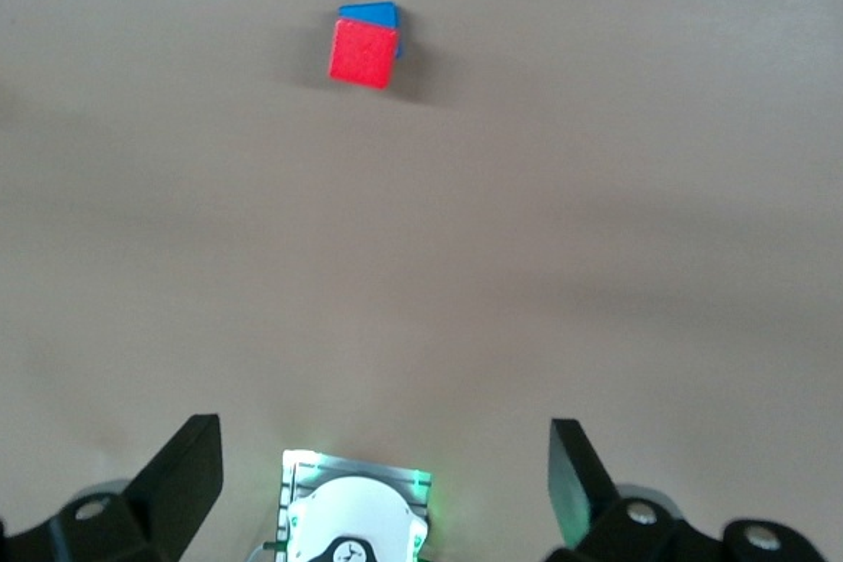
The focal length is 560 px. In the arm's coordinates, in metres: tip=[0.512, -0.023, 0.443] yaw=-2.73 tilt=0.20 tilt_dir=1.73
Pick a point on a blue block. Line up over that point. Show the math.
Blue block: at (377, 13)
Spot straight below the gripper: (434, 155)
Gap right in the picture ~ -0.049 m
Gap up in the picture ~ 0.138 m
Picture right, in the arm's axes = (cos(yaw), sin(yaw)) = (cos(-2.73), sin(-2.73)) = (-0.916, -0.400)
Picture up, in the arm's axes = (-sin(yaw), cos(yaw)) = (0.400, -0.916)
Move = gap right * picture right + gap up * picture up = -0.049 * (-0.916, -0.400) + 0.138 * (0.400, -0.916) = (0.100, -0.107) m
New position = tip + move = (0.512, -0.023) + (0.100, -0.107) = (0.612, -0.130) m
Distance to move = sqrt(0.100**2 + (-0.107)**2) = 0.146 m
Lined up already (within 0.02 m)? 0.146 >= 0.02, so no
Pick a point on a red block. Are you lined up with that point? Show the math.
Red block: at (361, 45)
Spot straight below the gripper: (434, 155)
Gap right in the picture ~ -0.056 m
Gap up in the picture ~ 0.111 m
Picture right, in the arm's axes = (cos(yaw), sin(yaw)) = (cos(-2.73), sin(-2.73)) = (-0.916, -0.400)
Picture up, in the arm's axes = (-sin(yaw), cos(yaw)) = (0.400, -0.916)
Move = gap right * picture right + gap up * picture up = -0.056 * (-0.916, -0.400) + 0.111 * (0.400, -0.916) = (0.096, -0.079) m
New position = tip + move = (0.512, -0.023) + (0.096, -0.079) = (0.608, -0.102) m
Distance to move = sqrt(0.096**2 + (-0.079)**2) = 0.124 m
Lined up (within 0.02 m)? 0.124 >= 0.02, so no
